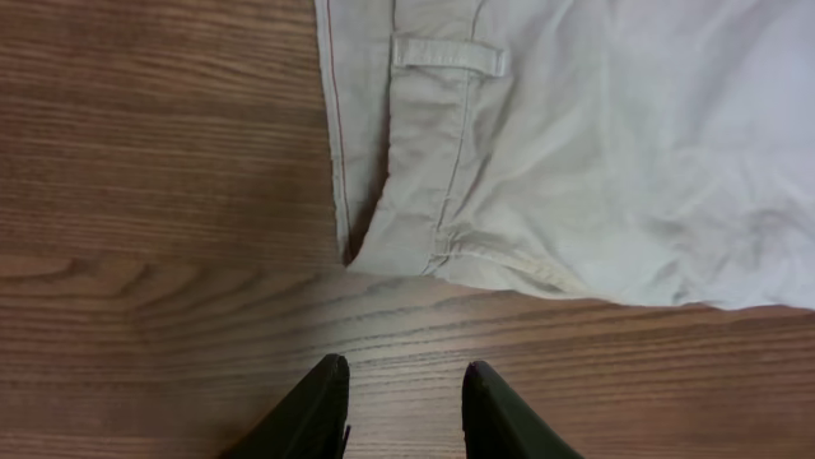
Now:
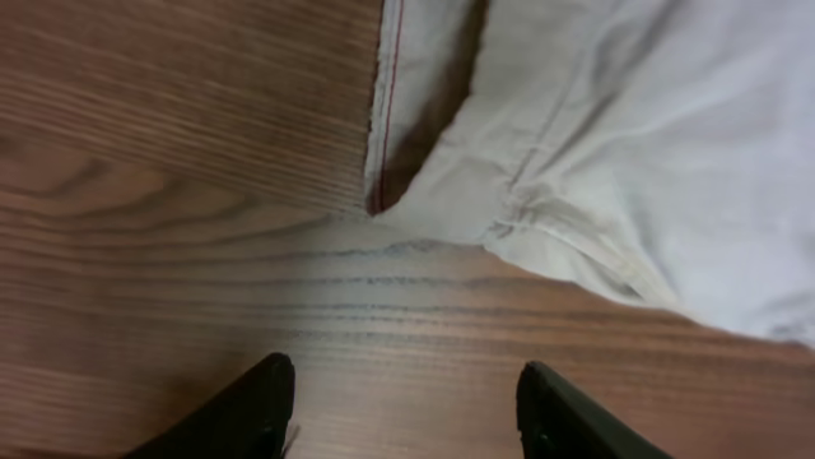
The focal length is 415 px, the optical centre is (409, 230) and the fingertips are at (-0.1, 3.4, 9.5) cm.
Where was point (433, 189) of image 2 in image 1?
[381, 240]
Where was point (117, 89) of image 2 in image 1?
[159, 213]
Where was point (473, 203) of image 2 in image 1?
[412, 244]
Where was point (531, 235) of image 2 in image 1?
[464, 259]
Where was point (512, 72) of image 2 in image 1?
[415, 155]
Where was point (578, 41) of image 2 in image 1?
[456, 126]
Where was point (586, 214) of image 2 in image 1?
[500, 237]
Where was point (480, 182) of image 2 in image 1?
[413, 229]
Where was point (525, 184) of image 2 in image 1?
[448, 224]
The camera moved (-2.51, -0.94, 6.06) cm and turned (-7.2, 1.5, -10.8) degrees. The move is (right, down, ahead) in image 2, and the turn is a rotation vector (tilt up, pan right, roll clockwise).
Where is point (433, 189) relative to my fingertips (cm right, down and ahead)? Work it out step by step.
Match in image 1: (381, 240)
Lens distortion: small
Corrected for the turn = (381, 240) rotated by (7.2, -1.5, 10.8) degrees = (373, 181)
Disparity in x = 373 - 433 = -60 px
Pixels from centre = 373 - 409 = -36 px
Depth = (focal length × move right - pixels from centre × move ahead) / disparity = (415 × (-2.51) - (-36) × 6.06) / (-60) = (-1041.65 - (-218.16)) / (-60) = -823.49 / (-60) = 13.7 cm
Right of the camera = (x - centre x) × depth / focal length = (433 - 409) × 13.7 / 415 = 0.8 cm
Down from the camera = (y - centre y) × depth / focal length = (189 - 230) × 13.7 / 415 = -1.4 cm
Offset = (right, down, depth) - fingertips = (0.8, -1.4, 13.7) - (-0.1, 3.4, 9.5) = (0.9, -4.8, 4.2) cm
If I closed now, would that point be between the fingertips? no
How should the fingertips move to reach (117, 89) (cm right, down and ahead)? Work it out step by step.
Match in image 1: (159, 213)
Lens distortion: small
Corrected for the turn = (159, 213) rotated by (7.2, -1.5, 10.8) degrees = (152, 110)
Disparity in x = 152 - 117 = 35 px
Pixels from centre = 152 - 409 = -257 px
Depth = (focal length × move right - pixels from centre × move ahead) / disparity = (415 × (-2.51) - (-257) × 6.06) / 35 = (-1041.65 - (-1557.42)) / 35 = 515.77 / 35 = 14.7 cm
Right of the camera = (x - centre x) × depth / focal length = (117 - 409) × 14.7 / 415 = -10.3 cm
Down from the camera = (y - centre y) × depth / focal length = (89 - 230) × 14.7 / 415 = -5.0 cm
Offset = (right, down, depth) - fingertips = (-10.3, -5.0, 14.7) - (-0.1, 3.4, 9.5) = (-10.2, -8.4, 5.2) cm
If I closed now, would that point be between the fingertips? no
